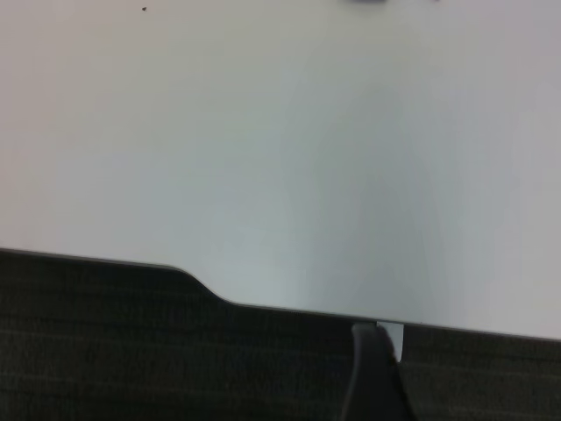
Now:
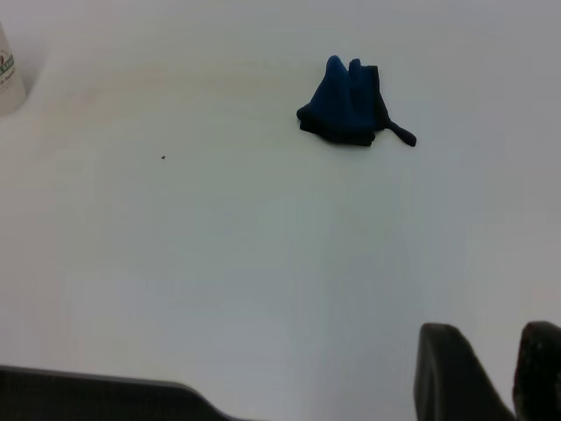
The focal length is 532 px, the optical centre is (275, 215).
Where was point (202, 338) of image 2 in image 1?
[197, 222]
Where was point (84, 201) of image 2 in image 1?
[58, 63]
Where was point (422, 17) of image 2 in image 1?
out of view
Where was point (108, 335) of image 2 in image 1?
[96, 217]
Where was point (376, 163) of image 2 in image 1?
[393, 22]
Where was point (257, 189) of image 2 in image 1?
[255, 52]
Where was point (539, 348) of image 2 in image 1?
on the gripper
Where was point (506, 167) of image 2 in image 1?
[541, 29]
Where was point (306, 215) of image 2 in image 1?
[310, 85]
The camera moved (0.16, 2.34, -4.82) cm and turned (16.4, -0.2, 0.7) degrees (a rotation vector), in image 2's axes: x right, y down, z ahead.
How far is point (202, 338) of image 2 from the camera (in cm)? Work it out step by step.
In image 1: (197, 222)
Lens distortion: small
With the camera's turn undone = (197, 222) rotated by (-16.4, 0.2, -0.7) degrees = (196, 380)
Parallax in y = 380 - 338 = 42 px
Pixels from centre = 380 - 215 = 165 px
Depth = (focal length * move down - pixels from centre * move ahead) / parallax = (532 * 2.34 - 165 * (-4.82)) / 42 = (1244.88 - (-795.3)) / 42 = 2040.18 / 42 = 48.6 cm
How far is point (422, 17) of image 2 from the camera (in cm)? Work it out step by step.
In image 1: out of view, so can't triangulate
Depth by eye ~ 72.2 cm
